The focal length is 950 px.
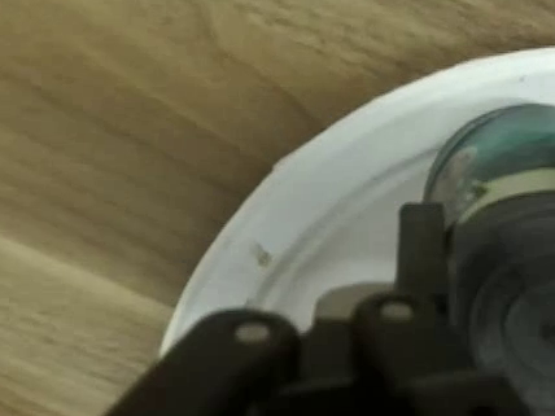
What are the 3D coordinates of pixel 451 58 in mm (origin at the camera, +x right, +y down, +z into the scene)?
(42, -36, 225)

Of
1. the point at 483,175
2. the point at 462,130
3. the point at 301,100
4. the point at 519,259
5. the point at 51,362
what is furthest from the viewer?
the point at 51,362

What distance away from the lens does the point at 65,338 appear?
25.8 centimetres

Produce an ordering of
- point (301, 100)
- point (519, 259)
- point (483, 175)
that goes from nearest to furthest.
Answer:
point (519, 259), point (483, 175), point (301, 100)

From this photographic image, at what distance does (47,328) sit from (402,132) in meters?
0.109

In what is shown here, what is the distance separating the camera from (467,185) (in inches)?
6.73

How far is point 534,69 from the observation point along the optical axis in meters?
0.203

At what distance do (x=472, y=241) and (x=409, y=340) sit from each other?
0.116 feet

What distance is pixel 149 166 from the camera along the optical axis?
9.43 inches

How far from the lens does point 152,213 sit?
0.244 metres

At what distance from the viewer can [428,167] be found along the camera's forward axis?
0.221 metres

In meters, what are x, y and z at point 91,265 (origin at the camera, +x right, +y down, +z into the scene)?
(-0.047, 0.014, 0.250)

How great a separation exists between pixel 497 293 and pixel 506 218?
0.47 inches

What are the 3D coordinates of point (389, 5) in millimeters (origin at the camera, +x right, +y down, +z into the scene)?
(27, -48, 221)

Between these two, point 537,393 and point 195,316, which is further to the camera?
point 195,316

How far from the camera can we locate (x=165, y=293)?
0.824 ft

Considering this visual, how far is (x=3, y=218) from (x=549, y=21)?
0.471 ft

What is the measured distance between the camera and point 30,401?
265 millimetres

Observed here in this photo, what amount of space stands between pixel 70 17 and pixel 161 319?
0.080 m

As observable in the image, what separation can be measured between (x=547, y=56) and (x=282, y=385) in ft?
0.386

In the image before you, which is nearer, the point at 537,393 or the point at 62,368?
the point at 537,393

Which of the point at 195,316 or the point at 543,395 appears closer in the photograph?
the point at 543,395

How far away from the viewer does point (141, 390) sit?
0.112 meters
